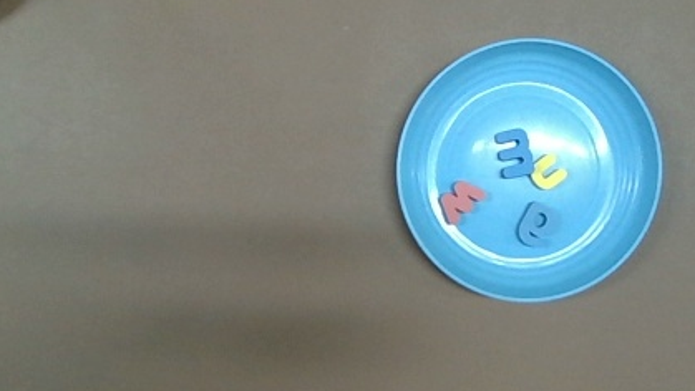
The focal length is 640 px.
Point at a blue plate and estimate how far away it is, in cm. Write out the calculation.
Position in the image: (529, 163)
Endpoints: (397, 169), (660, 169)
Size in the image = 660 - 397 = 263 px
Real size ≈ 19.6 cm
Distance = focal length * real size / size in the image = 640 * 19.6 / 263 = 47.7 cm
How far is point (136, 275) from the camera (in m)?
0.53
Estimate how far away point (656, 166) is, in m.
0.47
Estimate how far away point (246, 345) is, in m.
0.53
